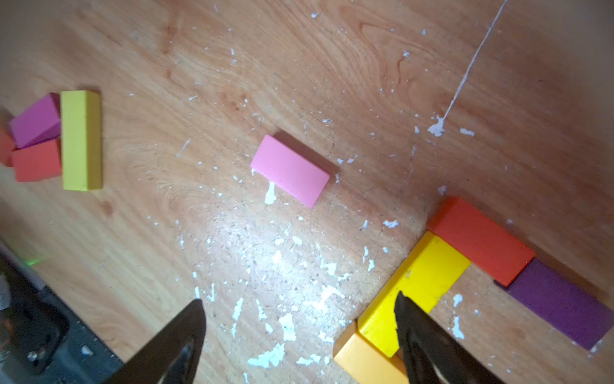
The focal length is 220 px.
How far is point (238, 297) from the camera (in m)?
0.20
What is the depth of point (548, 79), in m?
0.15
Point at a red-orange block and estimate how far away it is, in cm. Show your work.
Location: (497, 252)
Edges: (467, 257), (494, 222)
Size in the image = √((494 − 467)² + (257 − 222)²) = 44 px
Actual size ≈ 2.9 cm
Distance from the camera = focal length × actual size / size in the image = 220 × 2.9 / 44 = 14.5 cm
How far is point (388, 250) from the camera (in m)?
0.17
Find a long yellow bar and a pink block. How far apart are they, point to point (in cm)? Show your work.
Long yellow bar: at (433, 266), depth ≈ 15.4 cm
Pink block: at (284, 167), depth ≈ 17.0 cm
Offset across the image ≈ 12.8 cm
Depth offset = 17.0 − 15.4 = 1.6 cm
Distance = √(offset across the image² + depth offset²) = √(12.8² + 1.6²) = 12.9 cm
